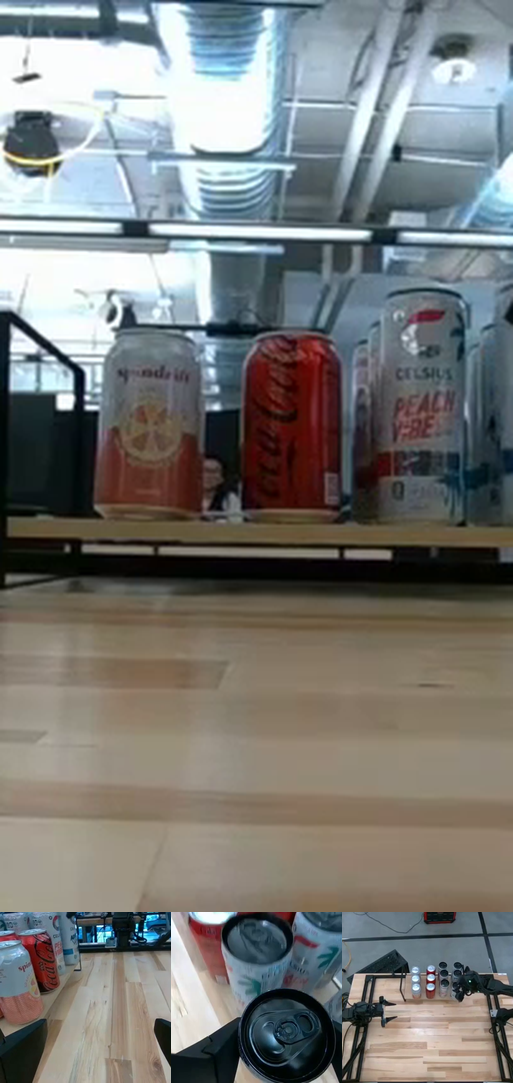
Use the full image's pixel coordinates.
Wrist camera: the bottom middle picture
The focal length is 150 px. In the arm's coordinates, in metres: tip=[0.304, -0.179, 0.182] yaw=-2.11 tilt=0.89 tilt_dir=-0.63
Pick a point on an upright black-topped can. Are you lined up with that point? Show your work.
Upright black-topped can: at (287, 1036)
Spot straight below the gripper: (284, 1024)
Offset right in the picture ~ -0.002 m
Offset up in the picture ~ -0.014 m
Picture right, in the arm's axes = (cos(yaw), sin(yaw)) = (cos(-2.11), sin(-2.11)) = (-0.513, -0.858)
Picture up, in the arm's axes = (-sin(yaw), cos(yaw)) = (0.858, -0.513)
Move = offset right * picture right + offset up * picture up = -0.002 * (-0.513, -0.858) + (-0.014) * (0.858, -0.513) = (-0.011, 0.009) m
Goal = tip + move = (0.304, -0.179) + (-0.011, 0.009) = (0.293, -0.170) m
Distance to move = sqrt((-0.011)**2 + 0.009**2) = 0.014 m
Lined up (within 0.02 m)? 0.014 < 0.02, so yes
